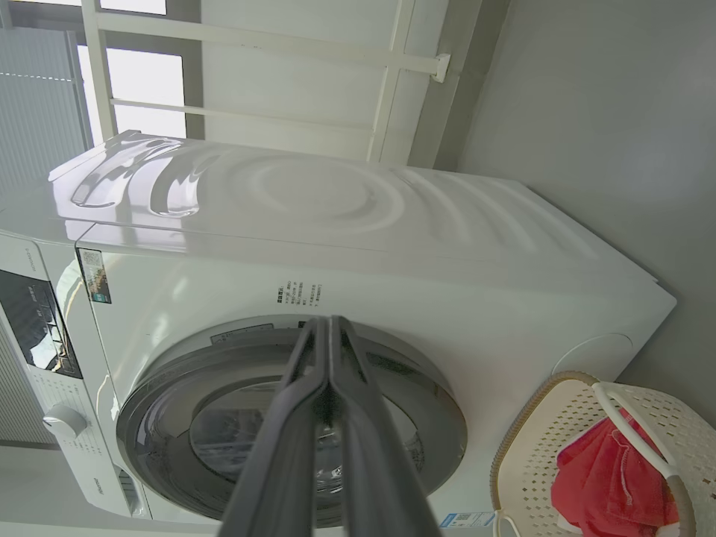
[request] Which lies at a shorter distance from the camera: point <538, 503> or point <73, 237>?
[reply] point <73, 237>
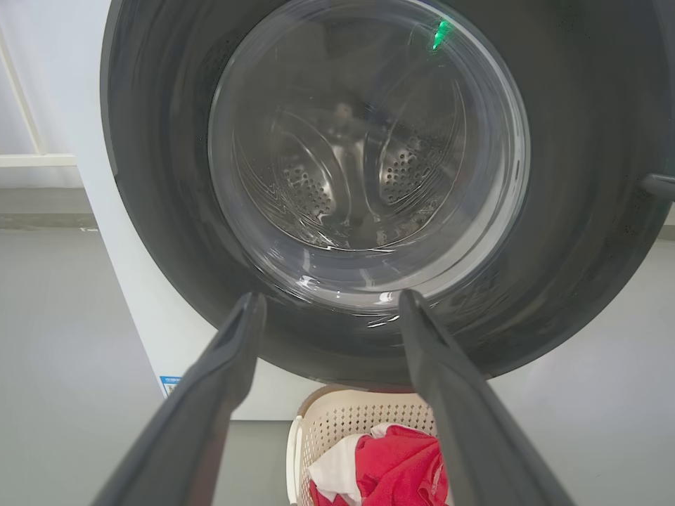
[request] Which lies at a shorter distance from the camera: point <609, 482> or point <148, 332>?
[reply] point <148, 332>
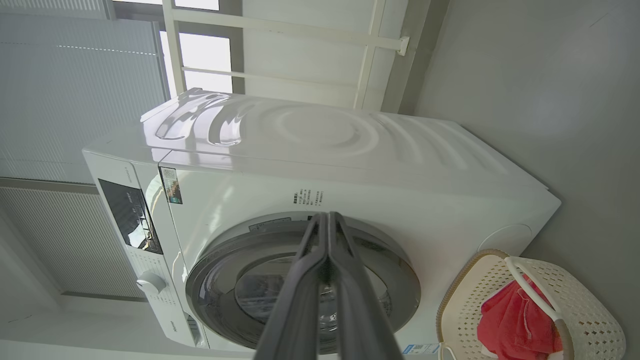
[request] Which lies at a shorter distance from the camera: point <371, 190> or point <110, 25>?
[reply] point <371, 190>
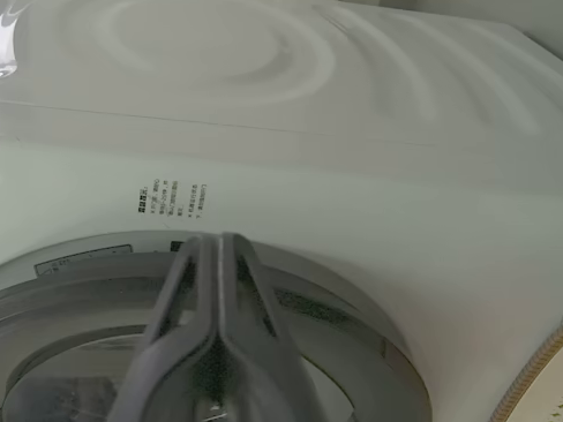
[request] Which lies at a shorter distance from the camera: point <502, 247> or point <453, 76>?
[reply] point <502, 247>
